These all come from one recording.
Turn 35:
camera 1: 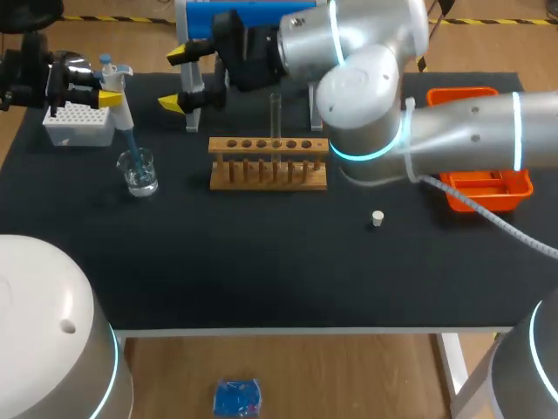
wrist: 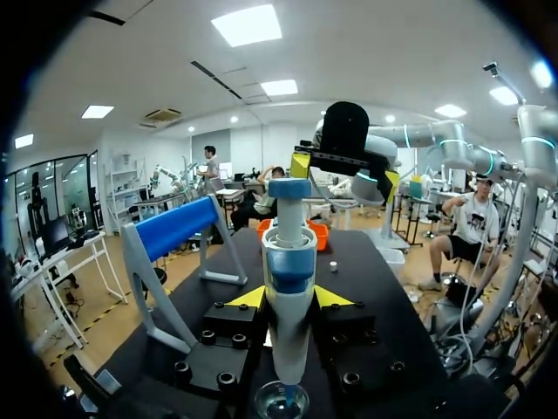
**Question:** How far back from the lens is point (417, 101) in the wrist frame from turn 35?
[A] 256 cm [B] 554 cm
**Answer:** [A] 256 cm

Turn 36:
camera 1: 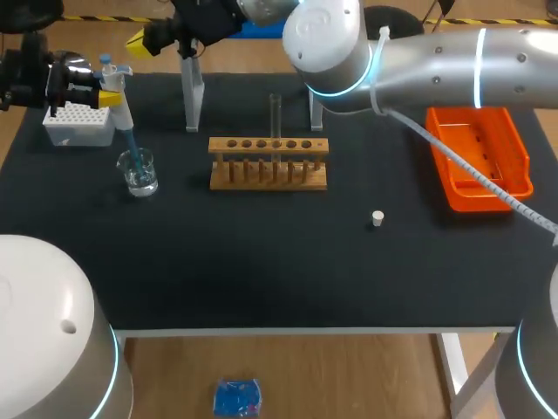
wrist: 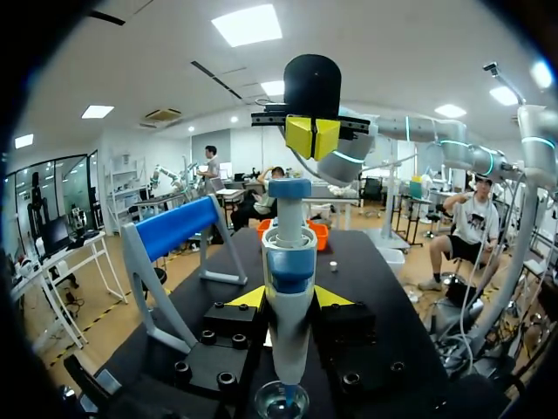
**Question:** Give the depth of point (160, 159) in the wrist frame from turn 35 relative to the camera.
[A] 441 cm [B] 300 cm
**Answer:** [A] 441 cm

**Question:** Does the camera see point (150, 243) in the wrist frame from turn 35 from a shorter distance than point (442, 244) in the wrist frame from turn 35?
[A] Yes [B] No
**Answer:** [A] Yes

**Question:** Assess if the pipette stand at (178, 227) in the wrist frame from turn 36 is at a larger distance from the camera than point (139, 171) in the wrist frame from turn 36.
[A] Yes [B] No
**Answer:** [B] No

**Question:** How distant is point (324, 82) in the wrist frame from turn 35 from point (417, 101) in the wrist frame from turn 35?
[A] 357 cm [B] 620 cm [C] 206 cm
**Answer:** [C] 206 cm

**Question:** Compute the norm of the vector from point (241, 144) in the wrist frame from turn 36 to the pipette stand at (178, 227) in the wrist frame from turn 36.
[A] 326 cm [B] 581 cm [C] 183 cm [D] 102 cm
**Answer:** [B] 581 cm

